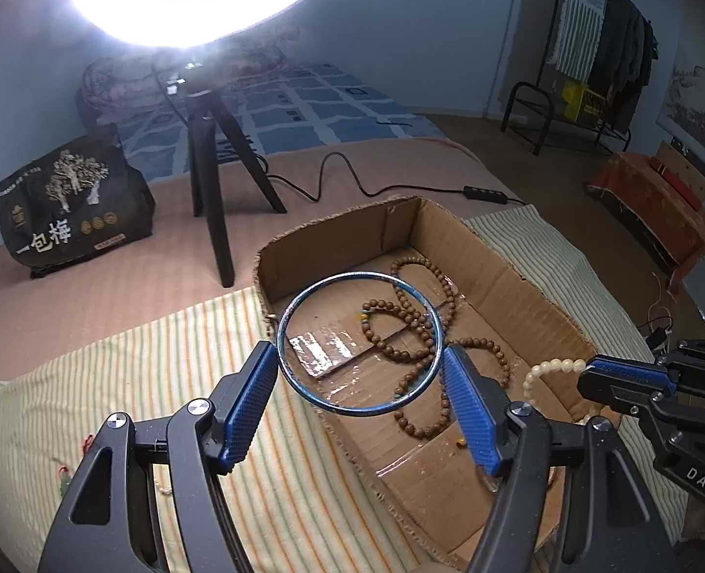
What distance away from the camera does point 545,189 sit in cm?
114.0

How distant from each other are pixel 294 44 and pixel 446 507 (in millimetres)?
1144

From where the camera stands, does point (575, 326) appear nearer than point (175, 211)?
Yes

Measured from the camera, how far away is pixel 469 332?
24.4cm

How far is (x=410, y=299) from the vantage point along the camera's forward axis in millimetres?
260

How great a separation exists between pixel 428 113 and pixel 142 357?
191.5cm

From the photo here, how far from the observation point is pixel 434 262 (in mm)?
284

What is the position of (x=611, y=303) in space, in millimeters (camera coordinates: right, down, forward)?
(336, 27, 283)

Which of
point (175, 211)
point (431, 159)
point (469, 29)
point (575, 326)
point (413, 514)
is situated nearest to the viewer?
point (413, 514)

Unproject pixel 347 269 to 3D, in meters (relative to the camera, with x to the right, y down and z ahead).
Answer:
(-0.005, -0.015, 0.279)

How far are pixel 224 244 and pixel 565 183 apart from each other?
1649 millimetres

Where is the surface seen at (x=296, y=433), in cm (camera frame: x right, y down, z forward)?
(-3.9, 10.2, 18.8)

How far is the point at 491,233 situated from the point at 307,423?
29.6 cm

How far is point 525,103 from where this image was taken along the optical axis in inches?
52.51

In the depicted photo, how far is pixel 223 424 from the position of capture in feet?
0.224

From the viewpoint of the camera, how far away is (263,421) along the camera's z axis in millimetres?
192

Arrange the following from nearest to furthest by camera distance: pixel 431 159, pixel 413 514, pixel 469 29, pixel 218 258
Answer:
pixel 413 514, pixel 218 258, pixel 431 159, pixel 469 29

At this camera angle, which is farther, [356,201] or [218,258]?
[356,201]

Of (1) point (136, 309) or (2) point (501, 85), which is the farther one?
(2) point (501, 85)

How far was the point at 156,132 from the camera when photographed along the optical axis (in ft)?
1.796

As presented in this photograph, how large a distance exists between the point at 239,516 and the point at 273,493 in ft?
0.101

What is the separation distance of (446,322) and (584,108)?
214.4cm

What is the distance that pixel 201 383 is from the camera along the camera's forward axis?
20.3 centimetres
